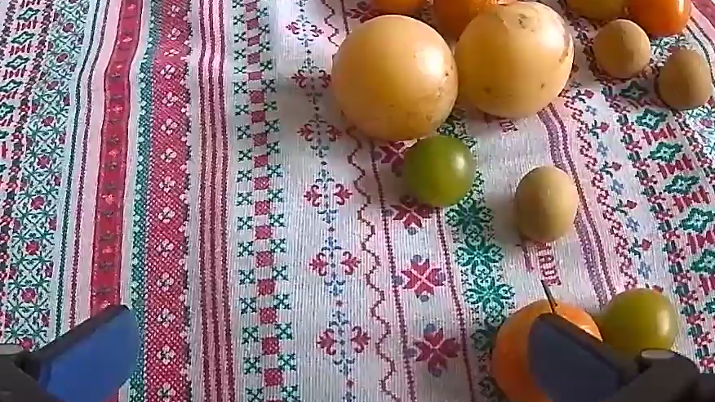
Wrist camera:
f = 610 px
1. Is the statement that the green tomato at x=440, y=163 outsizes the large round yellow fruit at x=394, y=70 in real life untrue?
Yes
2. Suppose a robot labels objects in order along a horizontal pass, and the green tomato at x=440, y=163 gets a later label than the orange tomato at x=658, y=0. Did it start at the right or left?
Right
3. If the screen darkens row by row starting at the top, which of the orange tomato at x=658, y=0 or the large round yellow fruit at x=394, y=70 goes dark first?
The orange tomato
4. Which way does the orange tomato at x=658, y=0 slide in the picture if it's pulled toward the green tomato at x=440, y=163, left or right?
Left
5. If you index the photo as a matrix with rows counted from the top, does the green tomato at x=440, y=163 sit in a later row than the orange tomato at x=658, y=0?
Yes
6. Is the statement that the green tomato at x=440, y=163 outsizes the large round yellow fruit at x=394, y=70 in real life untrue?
Yes
